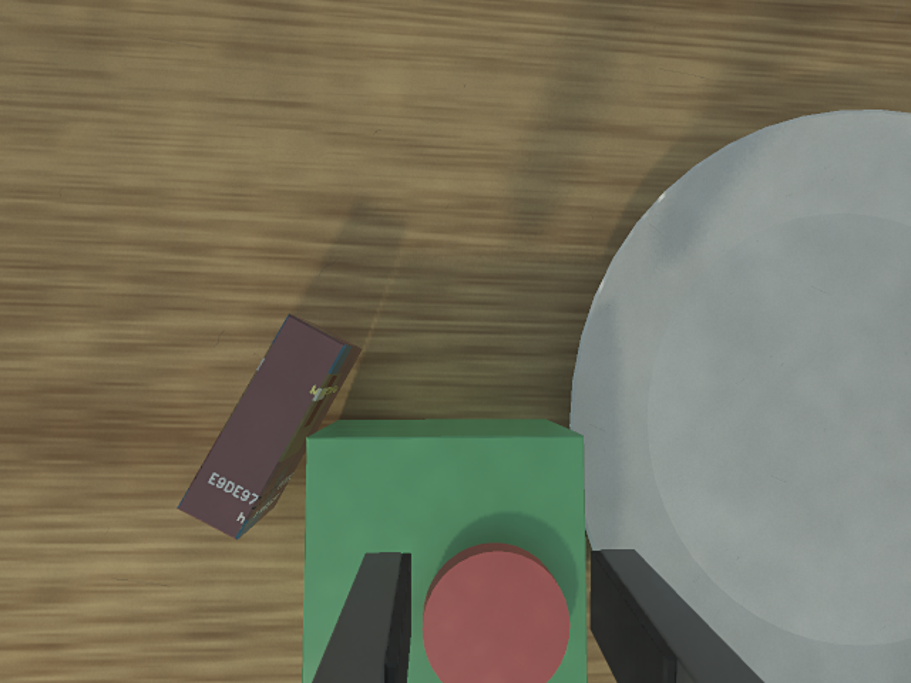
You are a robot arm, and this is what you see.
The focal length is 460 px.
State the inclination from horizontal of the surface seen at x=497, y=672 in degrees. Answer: 0 deg
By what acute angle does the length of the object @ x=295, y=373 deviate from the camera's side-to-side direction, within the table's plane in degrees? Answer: 62 deg
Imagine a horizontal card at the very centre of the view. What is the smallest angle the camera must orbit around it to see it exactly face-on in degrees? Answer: 5 deg
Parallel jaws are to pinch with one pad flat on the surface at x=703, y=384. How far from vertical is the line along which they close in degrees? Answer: 0 deg
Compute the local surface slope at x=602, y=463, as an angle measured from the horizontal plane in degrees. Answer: 23 deg
